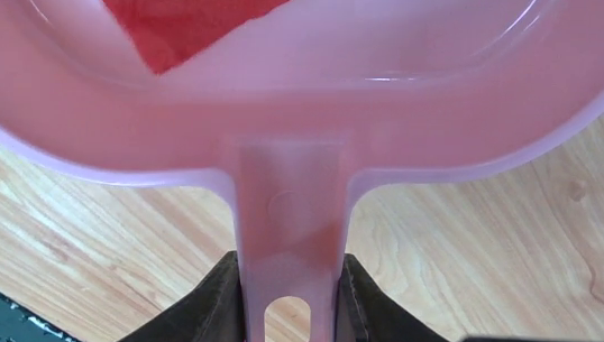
**Find the difference in distance from the camera, point column 538, row 305 versus point column 514, row 177. Tell me briefly.**
40 mm farther.

**How far from the camera would you say point column 252, row 280 is? Tell me briefly.**
I'd estimate 115 mm.

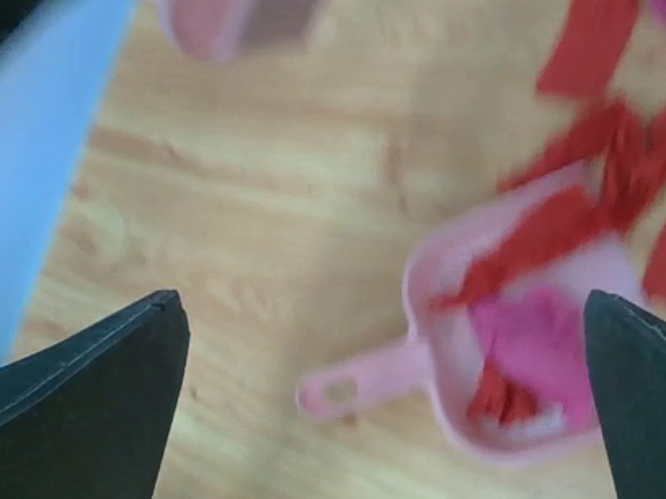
**How far from the camera would you say point column 364, row 230 is? Tell me briefly.**
I'd estimate 471 mm.

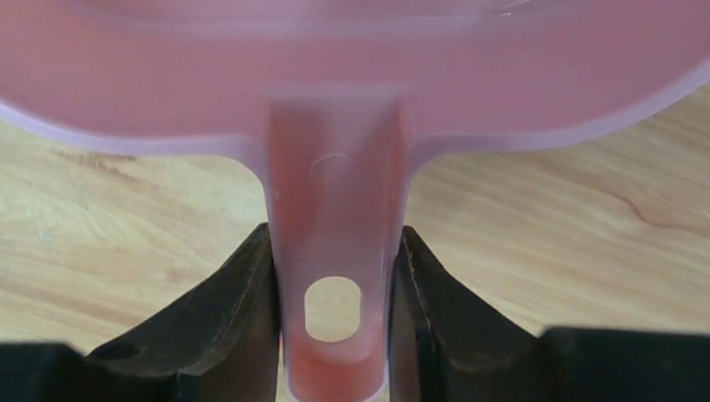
**How far from the camera would you say point column 226, row 195 is? Tell me briefly.**
I'd estimate 172 mm.

